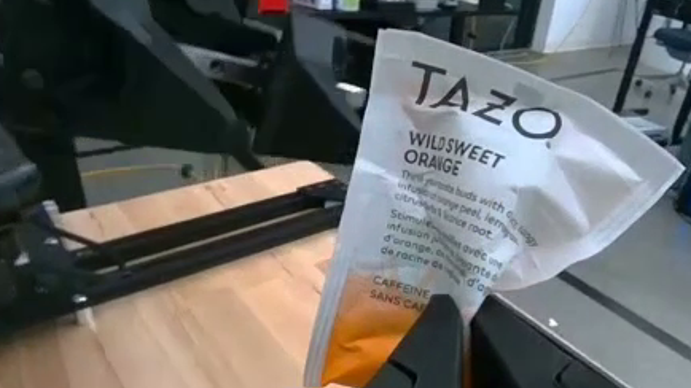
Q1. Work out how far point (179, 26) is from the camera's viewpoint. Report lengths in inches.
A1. 8.4

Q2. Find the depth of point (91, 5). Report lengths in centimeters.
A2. 15.9

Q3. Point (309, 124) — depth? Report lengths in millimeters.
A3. 190

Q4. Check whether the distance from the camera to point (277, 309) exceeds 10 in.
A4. yes

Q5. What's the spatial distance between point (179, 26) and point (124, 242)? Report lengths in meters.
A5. 0.415

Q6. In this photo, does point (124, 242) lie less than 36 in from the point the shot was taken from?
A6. yes

